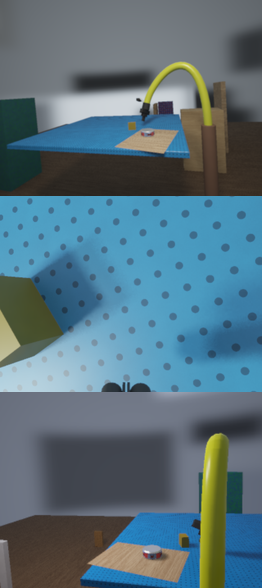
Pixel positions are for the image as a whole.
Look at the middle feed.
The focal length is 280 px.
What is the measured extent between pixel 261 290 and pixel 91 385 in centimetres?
14.0

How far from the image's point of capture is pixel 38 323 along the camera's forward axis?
0.20m

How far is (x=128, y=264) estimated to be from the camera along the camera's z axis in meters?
0.21

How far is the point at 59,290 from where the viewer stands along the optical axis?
223 millimetres

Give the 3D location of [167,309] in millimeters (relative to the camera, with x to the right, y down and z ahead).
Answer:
(26, 11, 198)

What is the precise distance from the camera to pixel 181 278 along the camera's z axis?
19.5cm

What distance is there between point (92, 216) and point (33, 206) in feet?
0.18

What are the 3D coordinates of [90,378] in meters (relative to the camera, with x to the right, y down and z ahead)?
(-0.032, 0.066, 0.215)

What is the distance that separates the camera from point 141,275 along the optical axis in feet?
0.67

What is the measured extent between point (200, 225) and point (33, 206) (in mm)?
136

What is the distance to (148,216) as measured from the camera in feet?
0.66

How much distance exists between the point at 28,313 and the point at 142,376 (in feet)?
0.31

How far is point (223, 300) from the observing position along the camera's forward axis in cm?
18.7

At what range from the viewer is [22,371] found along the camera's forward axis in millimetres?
233
